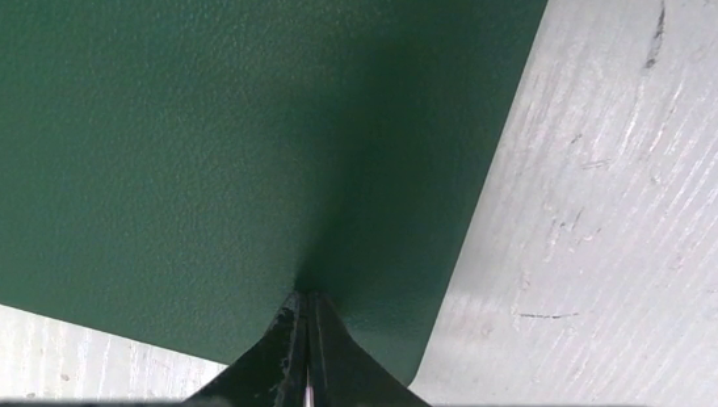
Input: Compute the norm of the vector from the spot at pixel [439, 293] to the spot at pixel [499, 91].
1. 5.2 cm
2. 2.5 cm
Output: 1. 5.2 cm
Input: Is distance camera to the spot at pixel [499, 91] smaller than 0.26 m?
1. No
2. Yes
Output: 2. Yes
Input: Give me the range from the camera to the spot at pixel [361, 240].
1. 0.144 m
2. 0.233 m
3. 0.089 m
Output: 1. 0.144 m
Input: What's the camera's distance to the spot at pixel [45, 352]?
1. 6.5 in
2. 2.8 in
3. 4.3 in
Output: 1. 6.5 in
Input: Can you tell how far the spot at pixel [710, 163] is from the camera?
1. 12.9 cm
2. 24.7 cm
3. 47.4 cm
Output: 1. 12.9 cm
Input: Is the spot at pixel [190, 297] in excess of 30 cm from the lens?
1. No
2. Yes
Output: 1. No
